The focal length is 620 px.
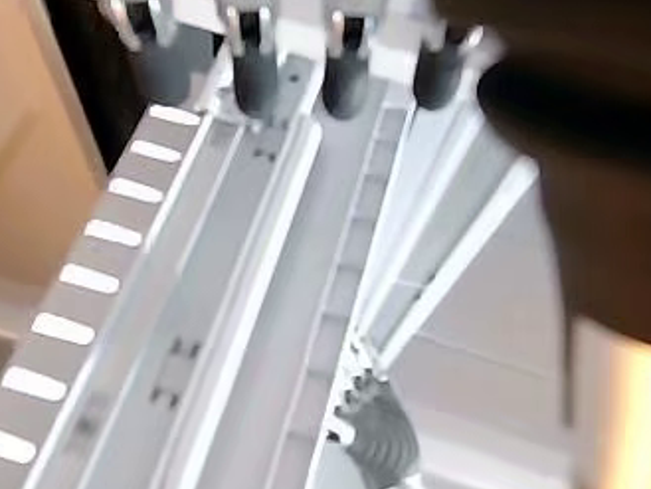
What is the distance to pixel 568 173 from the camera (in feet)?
0.217

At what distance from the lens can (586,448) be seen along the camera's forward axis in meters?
0.097

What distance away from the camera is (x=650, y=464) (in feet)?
0.287

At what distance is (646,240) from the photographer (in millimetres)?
66

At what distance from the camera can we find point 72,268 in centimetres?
34.1

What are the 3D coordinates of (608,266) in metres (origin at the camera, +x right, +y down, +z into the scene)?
(0.033, 0.003, 0.071)

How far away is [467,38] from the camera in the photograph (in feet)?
0.442

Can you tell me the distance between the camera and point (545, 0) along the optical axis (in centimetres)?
5.8

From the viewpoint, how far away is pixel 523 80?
67 millimetres

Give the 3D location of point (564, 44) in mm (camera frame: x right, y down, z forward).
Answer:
(22, -19, 59)

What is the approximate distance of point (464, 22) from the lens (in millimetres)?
69
